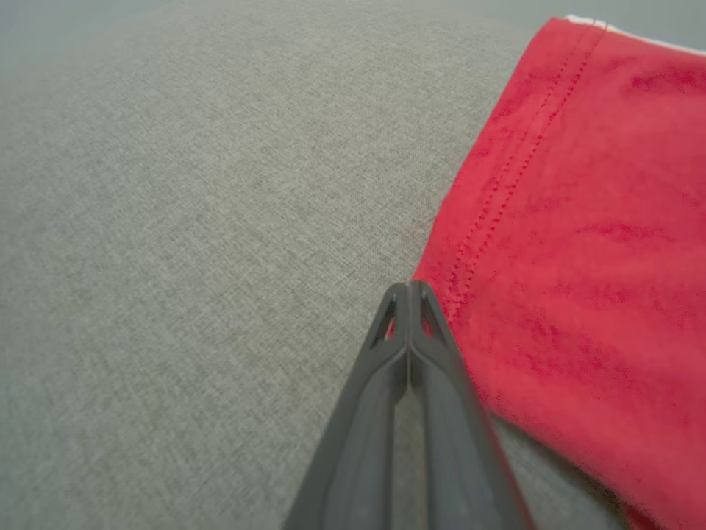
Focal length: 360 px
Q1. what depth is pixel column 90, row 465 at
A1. Depth: 11.0 centimetres.

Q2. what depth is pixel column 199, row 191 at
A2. Depth: 16.9 centimetres.

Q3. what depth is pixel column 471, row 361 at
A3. Depth: 9.3 centimetres.

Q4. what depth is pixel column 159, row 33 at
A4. Depth: 30.5 centimetres.

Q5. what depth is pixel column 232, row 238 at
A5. Depth: 14.8 centimetres.

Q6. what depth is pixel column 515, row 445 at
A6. Depth: 8.7 centimetres.

